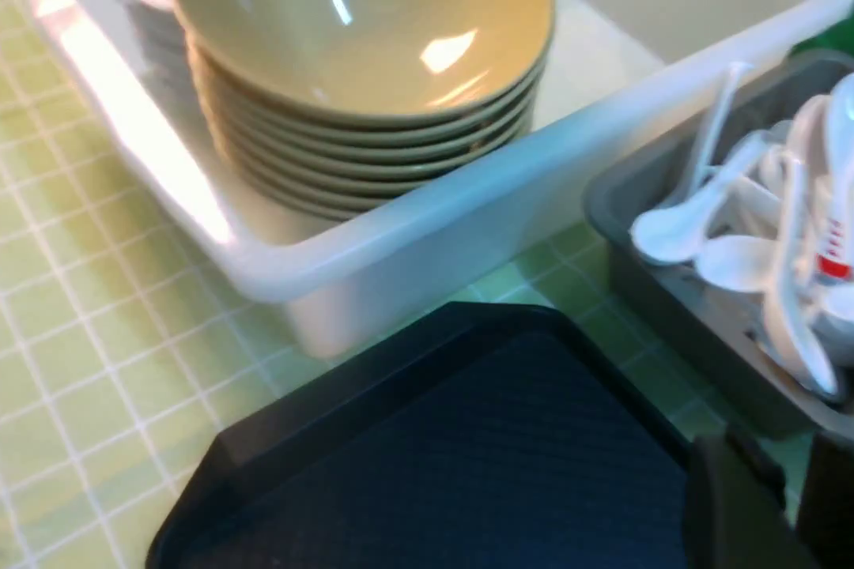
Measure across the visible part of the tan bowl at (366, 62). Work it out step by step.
True size ~ 17.7 cm
Opposite edges: (217, 63), (534, 63)
Size in pixels = 534 - 217 = 317 px
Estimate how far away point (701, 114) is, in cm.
51.6
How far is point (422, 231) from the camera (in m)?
0.401
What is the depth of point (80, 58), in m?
0.441
